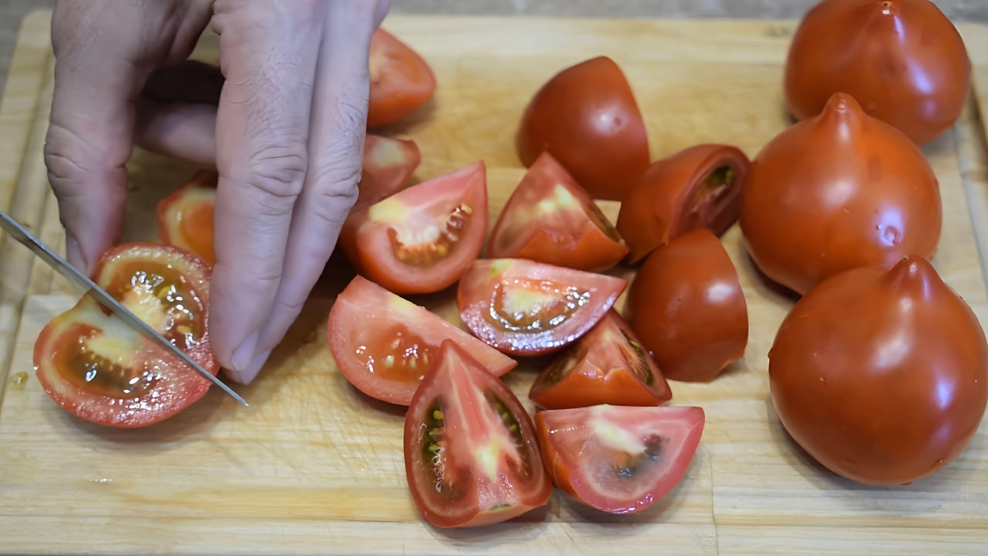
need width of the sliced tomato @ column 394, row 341 3.2 centimeters
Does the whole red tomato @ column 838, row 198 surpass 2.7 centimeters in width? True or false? true
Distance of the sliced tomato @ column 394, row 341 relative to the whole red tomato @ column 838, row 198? 14.9 centimeters
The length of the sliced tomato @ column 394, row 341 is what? 6.0 centimeters
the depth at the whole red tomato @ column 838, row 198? 43.2 centimeters
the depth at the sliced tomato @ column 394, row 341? 43.3 centimeters
